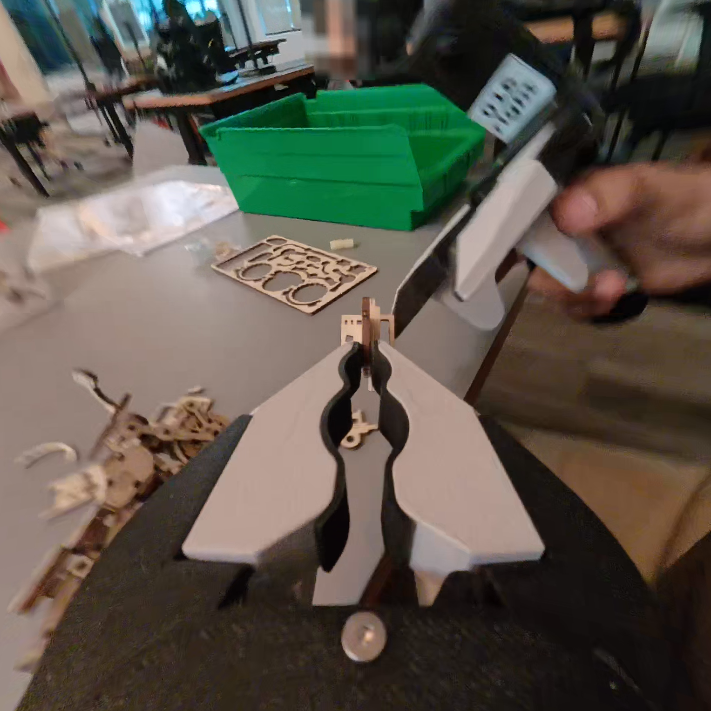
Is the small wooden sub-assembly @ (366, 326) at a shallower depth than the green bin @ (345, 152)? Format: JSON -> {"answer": true}
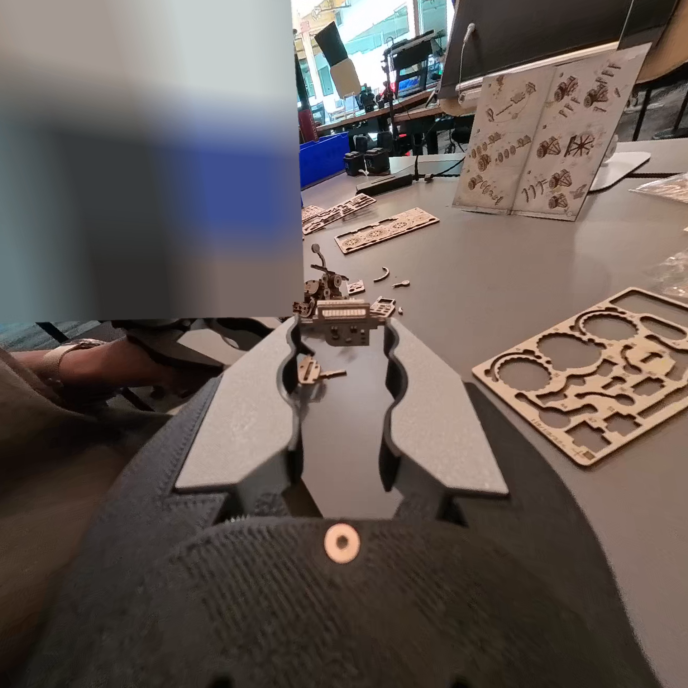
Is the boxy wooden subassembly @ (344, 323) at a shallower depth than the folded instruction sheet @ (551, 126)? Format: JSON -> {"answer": true}
